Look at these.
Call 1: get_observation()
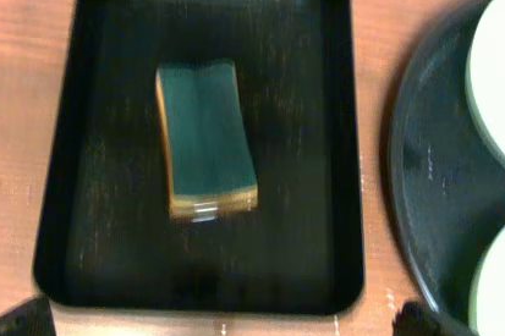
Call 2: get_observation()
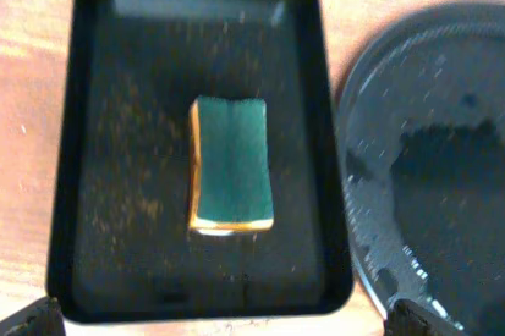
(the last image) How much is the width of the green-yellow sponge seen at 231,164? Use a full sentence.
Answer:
The physical width of the green-yellow sponge seen at 231,164 comes out to 2.1 inches.
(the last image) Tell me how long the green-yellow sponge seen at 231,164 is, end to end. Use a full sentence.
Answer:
Judging from the image, the green-yellow sponge seen at 231,164 is about 3.7 inches long.
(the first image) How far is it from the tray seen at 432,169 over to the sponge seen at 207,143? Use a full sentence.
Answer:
Going straight from the tray seen at 432,169 to the sponge seen at 207,143 covers 6.6 inches.
